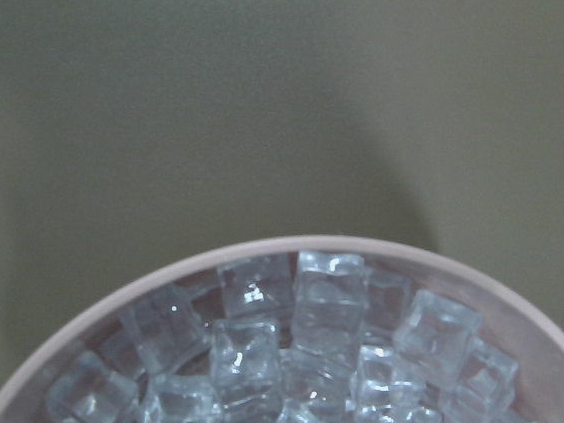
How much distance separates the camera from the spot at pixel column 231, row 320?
Roughly 6.1 inches.
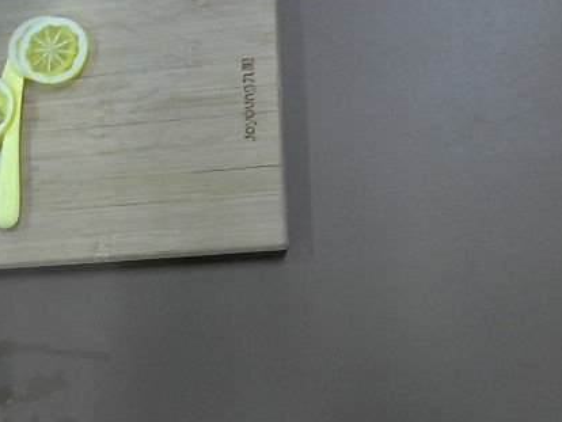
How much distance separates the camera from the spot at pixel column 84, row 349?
Roughly 19.5 inches.
